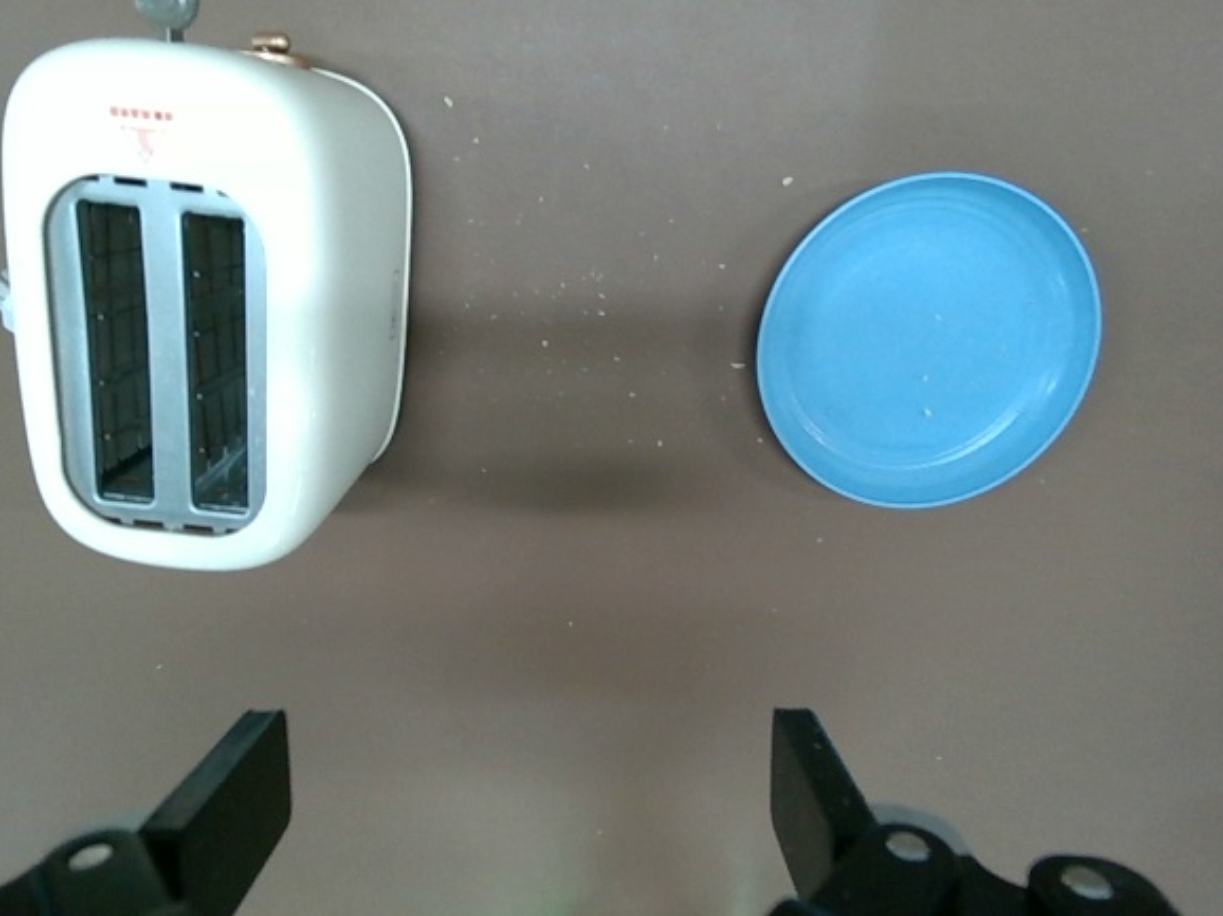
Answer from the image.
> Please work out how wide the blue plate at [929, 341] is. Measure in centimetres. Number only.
19.8
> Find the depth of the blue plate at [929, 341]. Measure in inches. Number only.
19.3
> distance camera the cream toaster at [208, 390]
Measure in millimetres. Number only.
357
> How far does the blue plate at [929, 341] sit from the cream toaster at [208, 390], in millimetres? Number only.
395
